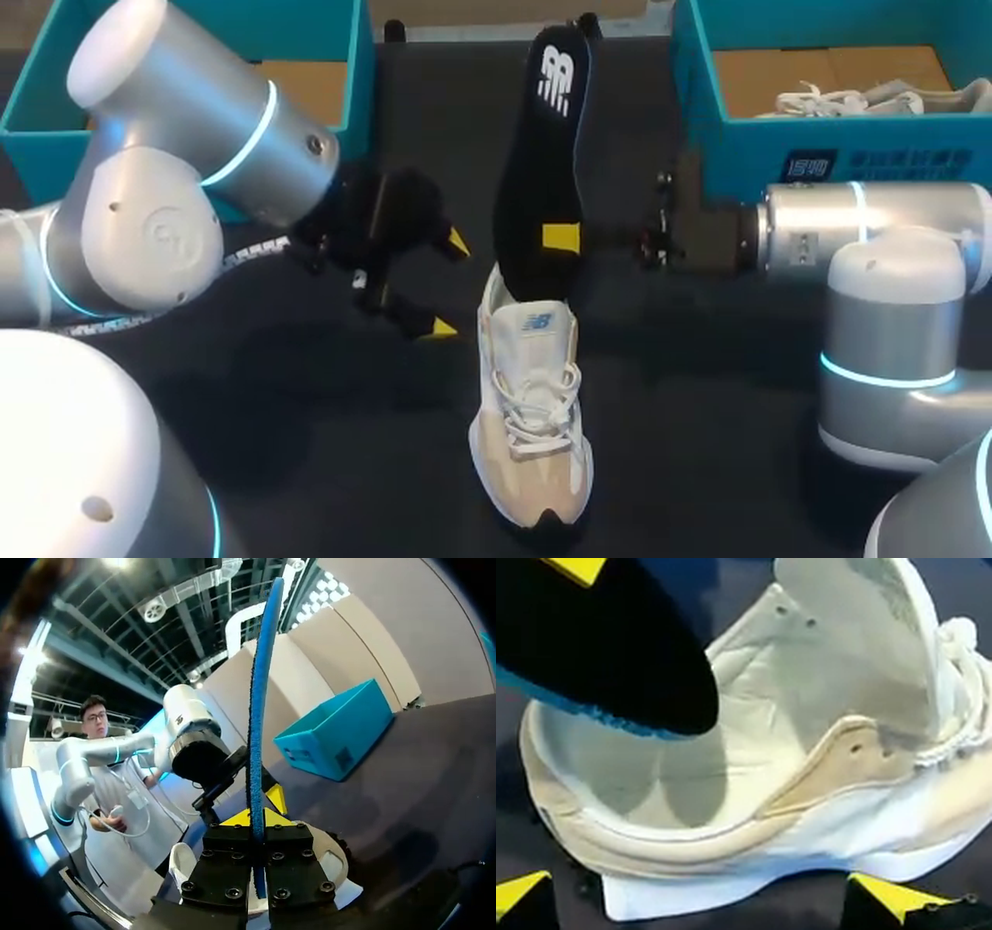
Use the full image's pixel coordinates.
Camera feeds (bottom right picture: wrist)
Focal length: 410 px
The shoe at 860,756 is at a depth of thirteen centimetres.
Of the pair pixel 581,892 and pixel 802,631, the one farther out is pixel 581,892.
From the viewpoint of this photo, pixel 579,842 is fourteen centimetres away.
